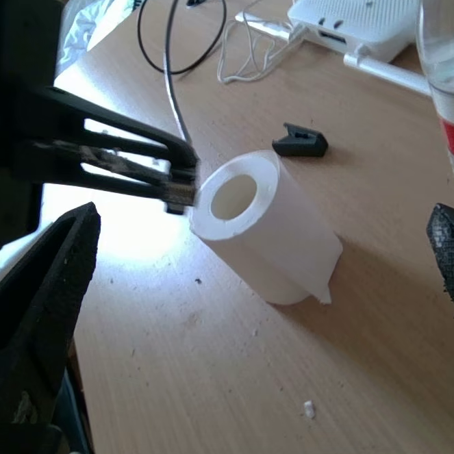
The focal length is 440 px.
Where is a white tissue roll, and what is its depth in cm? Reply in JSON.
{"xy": [261, 229], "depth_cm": 29.3}
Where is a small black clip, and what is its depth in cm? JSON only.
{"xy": [300, 141], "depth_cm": 42.1}
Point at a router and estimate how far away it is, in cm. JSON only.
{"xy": [372, 21], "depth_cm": 44.4}
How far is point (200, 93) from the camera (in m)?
0.626
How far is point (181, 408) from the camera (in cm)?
34.0
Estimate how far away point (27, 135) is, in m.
0.185
